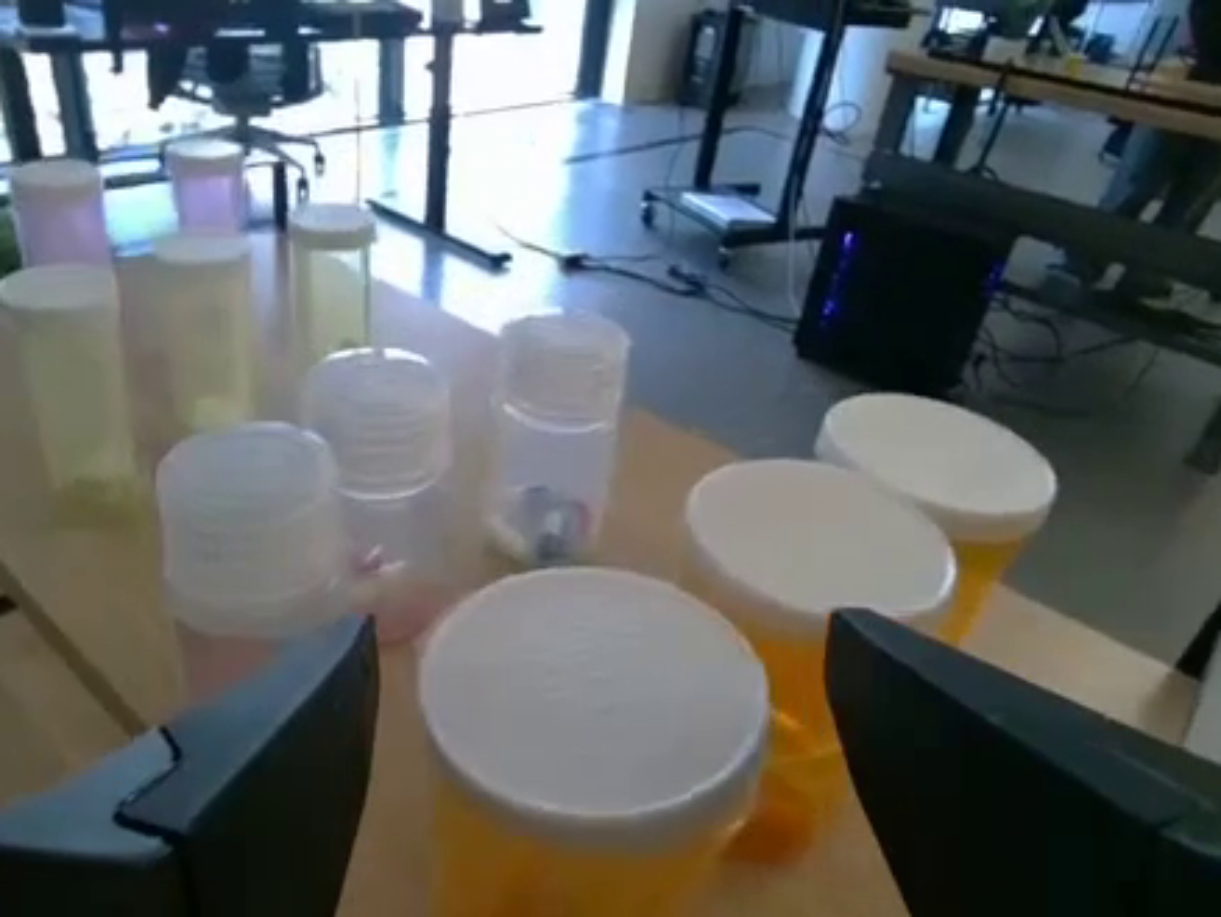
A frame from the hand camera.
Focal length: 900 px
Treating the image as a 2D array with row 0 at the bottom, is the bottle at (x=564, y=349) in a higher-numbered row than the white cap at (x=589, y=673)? Yes
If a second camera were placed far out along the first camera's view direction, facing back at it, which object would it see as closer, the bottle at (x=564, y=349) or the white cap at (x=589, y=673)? The bottle
